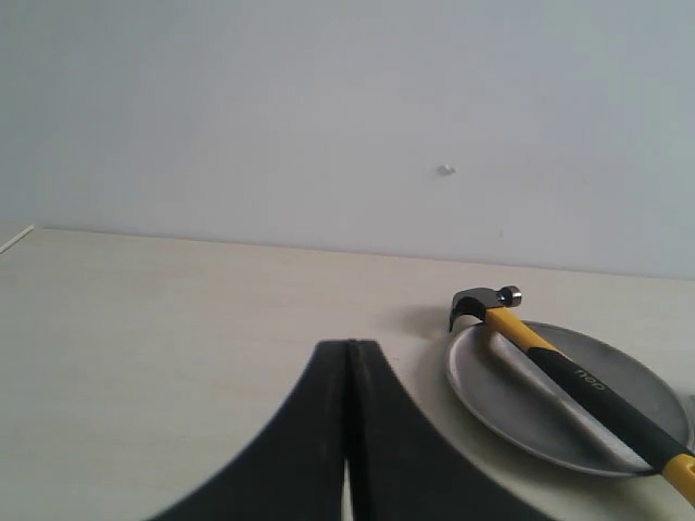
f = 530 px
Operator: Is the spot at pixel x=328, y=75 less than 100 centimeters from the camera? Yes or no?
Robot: yes
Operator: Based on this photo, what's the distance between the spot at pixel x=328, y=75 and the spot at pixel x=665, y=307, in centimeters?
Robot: 49.3 centimeters
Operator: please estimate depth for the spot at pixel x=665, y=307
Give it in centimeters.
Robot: 65.8 centimeters
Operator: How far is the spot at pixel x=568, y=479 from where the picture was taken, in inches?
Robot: 15.4 inches
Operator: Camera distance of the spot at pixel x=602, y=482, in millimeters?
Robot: 392 millimeters
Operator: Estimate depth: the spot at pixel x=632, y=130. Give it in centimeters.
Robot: 64.4 centimeters
